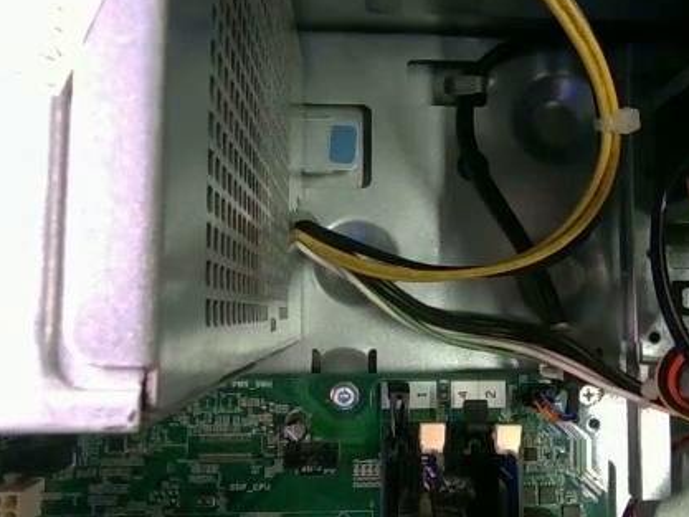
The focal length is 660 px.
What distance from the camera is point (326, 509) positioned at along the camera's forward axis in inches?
7.45

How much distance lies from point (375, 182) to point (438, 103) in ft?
0.108

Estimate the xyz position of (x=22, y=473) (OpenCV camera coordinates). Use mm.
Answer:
(-91, 61, 190)

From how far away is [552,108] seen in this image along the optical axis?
0.687 feet

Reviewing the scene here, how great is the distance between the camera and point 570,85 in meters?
0.209

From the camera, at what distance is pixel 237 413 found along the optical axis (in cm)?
19.2

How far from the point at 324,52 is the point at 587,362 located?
0.126 meters

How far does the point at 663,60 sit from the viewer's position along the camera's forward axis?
20.3 centimetres

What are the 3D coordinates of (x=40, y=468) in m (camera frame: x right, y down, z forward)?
(-0.086, 0.060, 0.190)

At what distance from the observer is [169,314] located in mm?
57

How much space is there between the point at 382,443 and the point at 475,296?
0.053 metres

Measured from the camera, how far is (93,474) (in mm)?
191

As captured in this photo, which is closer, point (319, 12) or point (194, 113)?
point (194, 113)

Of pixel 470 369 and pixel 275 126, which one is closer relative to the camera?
pixel 275 126

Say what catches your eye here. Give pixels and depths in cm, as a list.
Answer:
- grey power supply (14,139): 5.4 cm

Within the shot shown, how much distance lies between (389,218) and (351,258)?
37 mm

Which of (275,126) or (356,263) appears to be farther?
(356,263)

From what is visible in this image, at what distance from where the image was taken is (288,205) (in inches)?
6.62
